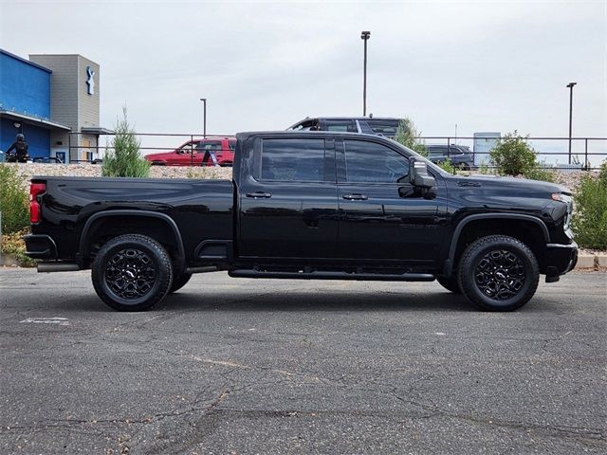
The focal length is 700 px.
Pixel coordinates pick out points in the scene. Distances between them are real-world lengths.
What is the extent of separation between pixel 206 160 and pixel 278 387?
69.4 ft

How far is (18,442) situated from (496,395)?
2805 mm

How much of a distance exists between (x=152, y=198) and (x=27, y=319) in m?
1.70

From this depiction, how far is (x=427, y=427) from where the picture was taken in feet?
12.6

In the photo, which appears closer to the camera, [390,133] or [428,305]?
[428,305]

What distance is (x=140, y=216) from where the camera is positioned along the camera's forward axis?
733cm

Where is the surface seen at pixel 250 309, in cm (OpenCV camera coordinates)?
(-56, 88, 746)

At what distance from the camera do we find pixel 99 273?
7184 millimetres

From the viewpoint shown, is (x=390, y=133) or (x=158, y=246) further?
(x=390, y=133)

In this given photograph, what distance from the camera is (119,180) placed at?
735 cm

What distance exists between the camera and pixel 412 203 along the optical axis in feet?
23.9

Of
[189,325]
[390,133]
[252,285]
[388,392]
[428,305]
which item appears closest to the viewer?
[388,392]

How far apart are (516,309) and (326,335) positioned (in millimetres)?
2379

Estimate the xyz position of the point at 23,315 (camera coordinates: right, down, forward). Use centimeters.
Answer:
(-282, 88, 703)

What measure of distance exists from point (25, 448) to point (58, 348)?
83.1 inches

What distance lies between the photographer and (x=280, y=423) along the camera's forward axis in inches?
153

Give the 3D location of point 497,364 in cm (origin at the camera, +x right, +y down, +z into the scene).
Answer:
(143, 101, 516)

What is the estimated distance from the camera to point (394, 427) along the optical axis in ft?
12.6

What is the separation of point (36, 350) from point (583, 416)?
4.01 m

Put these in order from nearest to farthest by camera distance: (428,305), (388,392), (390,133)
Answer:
(388,392) < (428,305) < (390,133)

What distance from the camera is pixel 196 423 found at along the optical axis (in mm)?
3865

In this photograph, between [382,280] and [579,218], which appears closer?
[382,280]

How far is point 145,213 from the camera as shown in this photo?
7262mm
